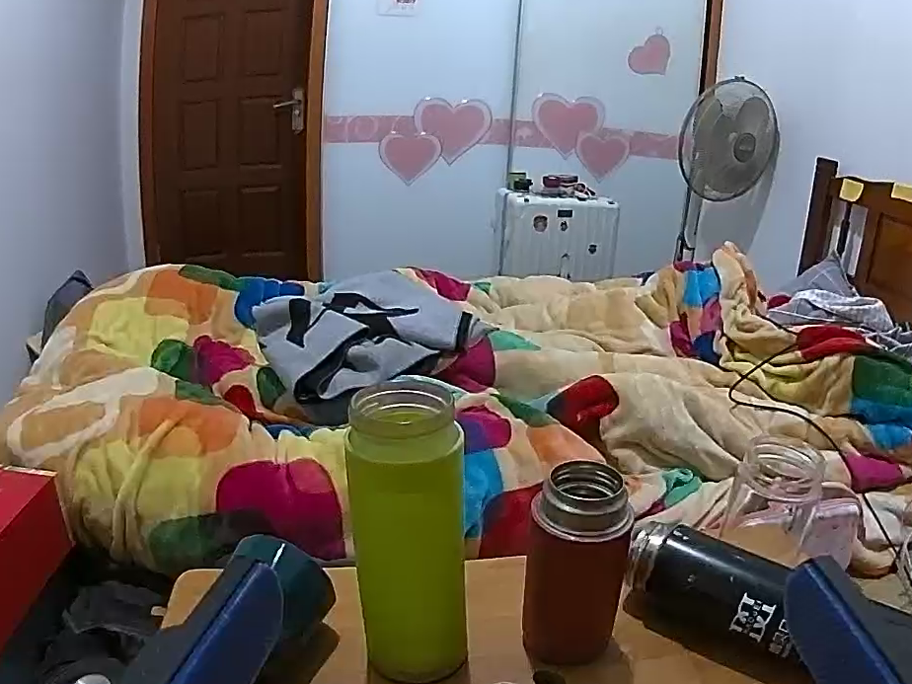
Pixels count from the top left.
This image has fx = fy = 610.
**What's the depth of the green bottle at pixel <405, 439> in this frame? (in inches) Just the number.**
11.3

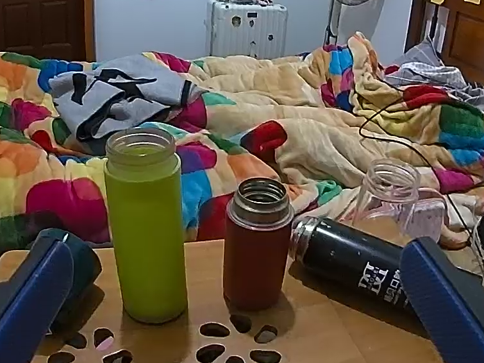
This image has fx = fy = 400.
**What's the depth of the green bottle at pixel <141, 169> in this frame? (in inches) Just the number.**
11.3

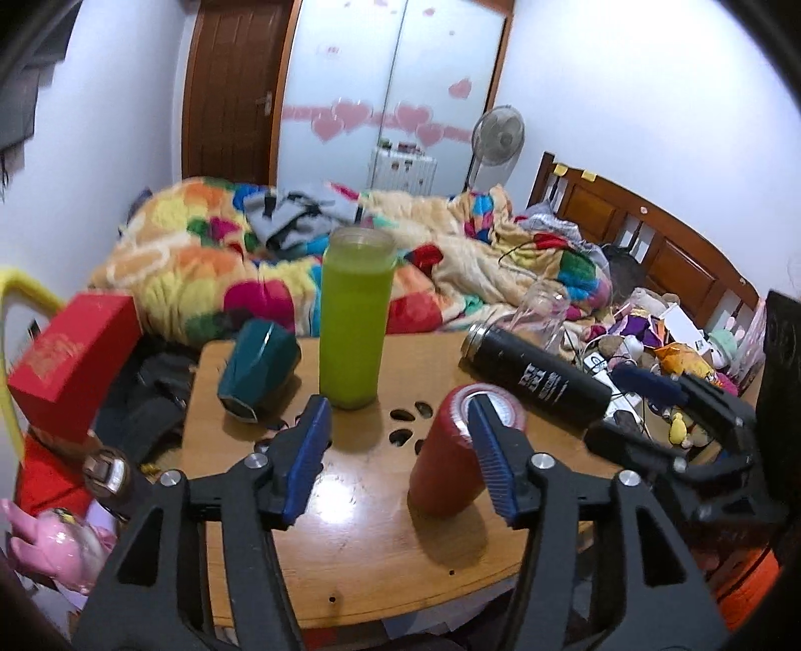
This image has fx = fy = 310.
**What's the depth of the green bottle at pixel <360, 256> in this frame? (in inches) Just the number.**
9.1

